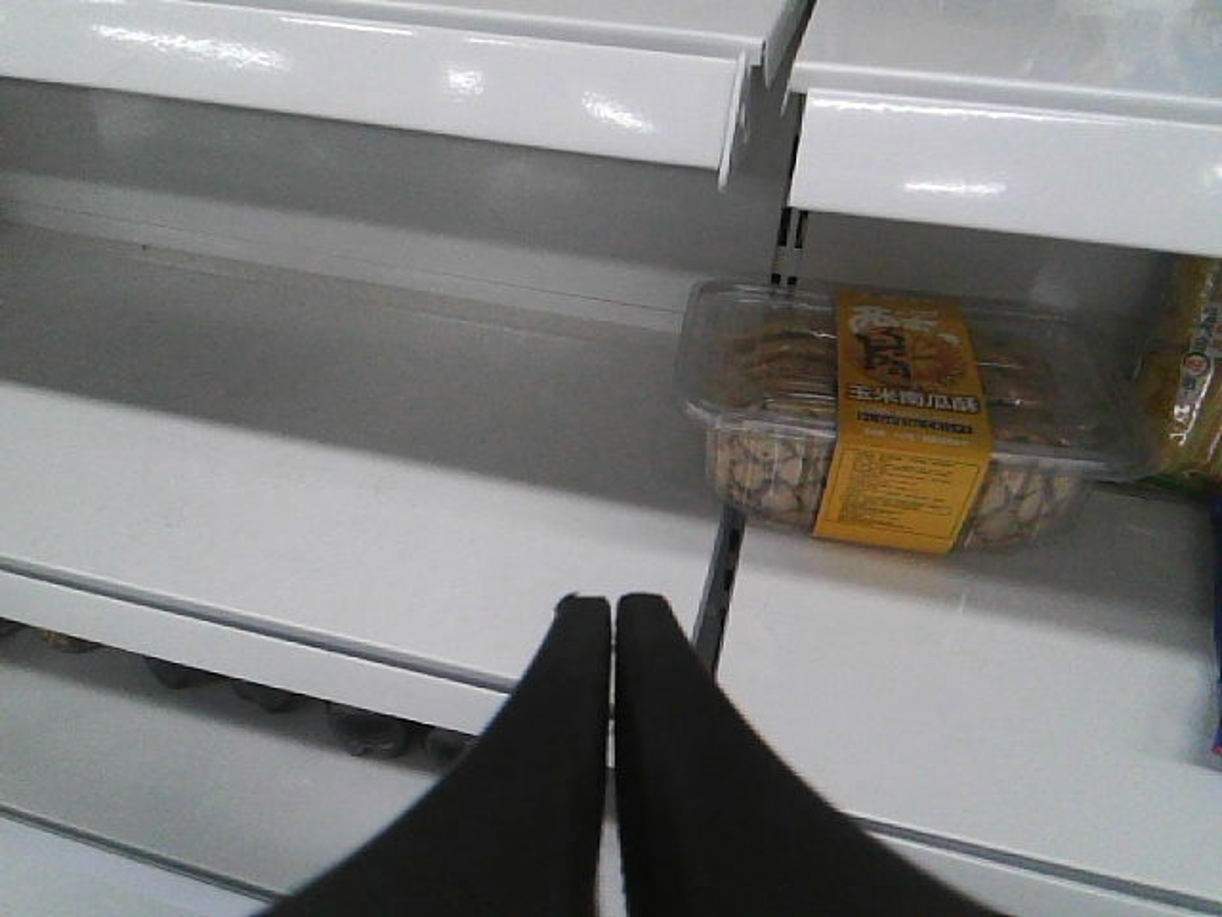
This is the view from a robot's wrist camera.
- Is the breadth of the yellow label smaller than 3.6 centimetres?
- no
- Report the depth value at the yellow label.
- 46.2 centimetres
